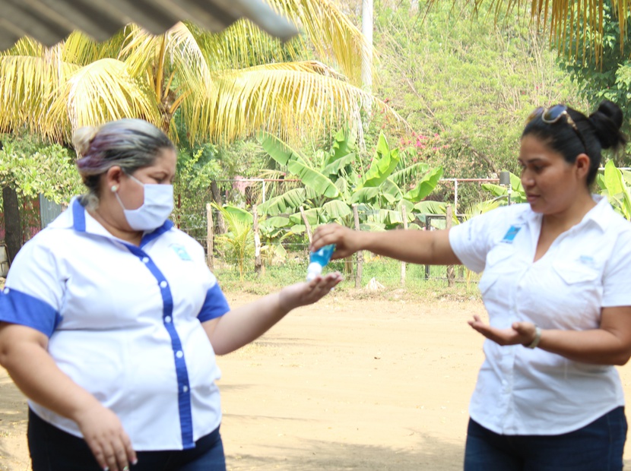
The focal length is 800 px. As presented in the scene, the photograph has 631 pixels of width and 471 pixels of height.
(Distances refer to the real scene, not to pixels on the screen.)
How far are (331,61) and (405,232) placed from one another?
327 inches

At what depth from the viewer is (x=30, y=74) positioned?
9.70 meters

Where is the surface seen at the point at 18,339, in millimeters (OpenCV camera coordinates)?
(-759, 267, 2049)

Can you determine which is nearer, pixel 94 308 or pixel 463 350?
pixel 94 308

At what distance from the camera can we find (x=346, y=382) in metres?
7.69

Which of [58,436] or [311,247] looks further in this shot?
[311,247]

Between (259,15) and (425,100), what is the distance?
24464 millimetres

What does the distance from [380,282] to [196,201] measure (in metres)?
4.63

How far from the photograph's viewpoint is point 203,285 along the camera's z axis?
2.38 m

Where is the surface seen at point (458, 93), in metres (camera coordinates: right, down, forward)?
(4.44, -4.42, 24.95)

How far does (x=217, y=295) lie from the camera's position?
2.52 m

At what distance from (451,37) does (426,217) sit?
15.1 meters

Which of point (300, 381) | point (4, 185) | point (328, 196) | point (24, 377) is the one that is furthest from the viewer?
point (328, 196)

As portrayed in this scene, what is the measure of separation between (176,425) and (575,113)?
1.44m

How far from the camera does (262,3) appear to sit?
6.91 ft

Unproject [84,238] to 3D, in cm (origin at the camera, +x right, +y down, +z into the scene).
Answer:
(-64, 1, 220)

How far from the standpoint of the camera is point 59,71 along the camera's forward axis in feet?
31.2

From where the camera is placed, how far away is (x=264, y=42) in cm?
1174

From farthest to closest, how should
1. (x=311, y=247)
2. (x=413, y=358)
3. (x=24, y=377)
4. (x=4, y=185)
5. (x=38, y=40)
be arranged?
(x=4, y=185) > (x=413, y=358) > (x=38, y=40) > (x=311, y=247) > (x=24, y=377)

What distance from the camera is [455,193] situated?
59.2 ft

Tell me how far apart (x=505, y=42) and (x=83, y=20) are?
25.5 metres

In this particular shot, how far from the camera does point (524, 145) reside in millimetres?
2342
